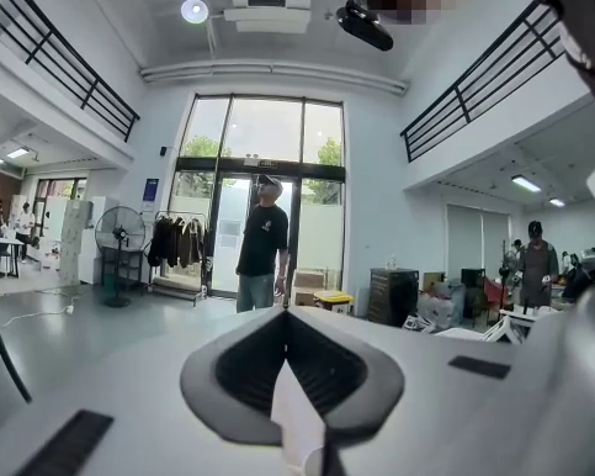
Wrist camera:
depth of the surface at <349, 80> 309 centimetres
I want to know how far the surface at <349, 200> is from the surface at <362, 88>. 272 centimetres
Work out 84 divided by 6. 14
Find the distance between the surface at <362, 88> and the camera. 331 centimetres
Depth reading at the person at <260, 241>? 158 centimetres
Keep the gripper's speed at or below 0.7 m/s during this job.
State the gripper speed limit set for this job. 0.7 m/s
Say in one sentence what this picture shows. A wide-angle view of a bright, high-ceilinged room where a person in a cap stands in front of tall glass doors, seen across a pale surface with a dark gripper part in the foreground.
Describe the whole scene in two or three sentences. The room has white walls, a grey floor and upper levels with black railings on both sides. A standing fan and a rack of dark clothes are to the left of a person by the tall glass doors, while boxes and assorted items are gathered to the right. More people can be seen further back at both sides of the room.
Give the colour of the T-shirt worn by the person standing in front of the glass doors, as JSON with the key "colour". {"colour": "black"}
